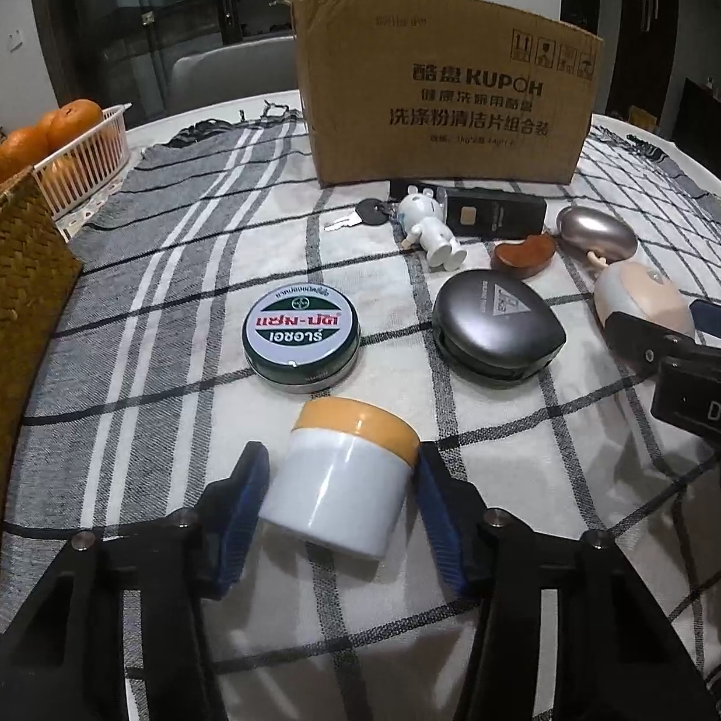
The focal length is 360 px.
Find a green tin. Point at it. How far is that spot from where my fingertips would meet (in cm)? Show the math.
Where the fingertips would meet: pixel (338, 452), depth ~ 13.1 cm
Green tin: pixel (301, 336), depth ~ 13.9 cm
Ahead = object depth - fingertip depth = 13.9 - 13.1 = 0.8 cm
Right of the fingertips ~ -1.4 cm
Down from the fingertips ~ -4.4 cm
Distance = sqrt(ahead**2 + right**2 + down**2) = sqrt(0.8**2 + (-1.4)**2 + (-4.4)**2) = 4.7 cm
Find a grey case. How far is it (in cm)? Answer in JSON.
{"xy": [496, 328], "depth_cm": 12.8}
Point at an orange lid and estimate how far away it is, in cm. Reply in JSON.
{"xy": [357, 423], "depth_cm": 9.5}
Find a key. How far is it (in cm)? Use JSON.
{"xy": [361, 217], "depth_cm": 21.4}
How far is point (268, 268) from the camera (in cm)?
19.2
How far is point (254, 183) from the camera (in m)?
0.259
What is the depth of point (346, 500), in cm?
8.6
